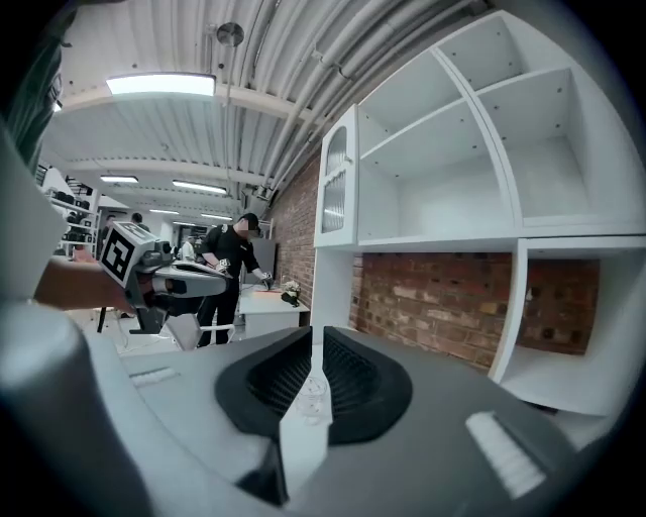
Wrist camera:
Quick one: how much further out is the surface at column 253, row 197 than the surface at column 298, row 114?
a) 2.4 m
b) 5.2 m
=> a
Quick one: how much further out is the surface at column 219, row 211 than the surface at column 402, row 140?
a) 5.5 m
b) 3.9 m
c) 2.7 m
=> b
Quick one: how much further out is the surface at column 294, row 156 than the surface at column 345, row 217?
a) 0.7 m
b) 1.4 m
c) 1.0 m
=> b
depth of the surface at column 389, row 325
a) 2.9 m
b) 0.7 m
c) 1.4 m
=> b
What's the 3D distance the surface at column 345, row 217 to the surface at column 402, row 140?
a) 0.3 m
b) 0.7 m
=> a
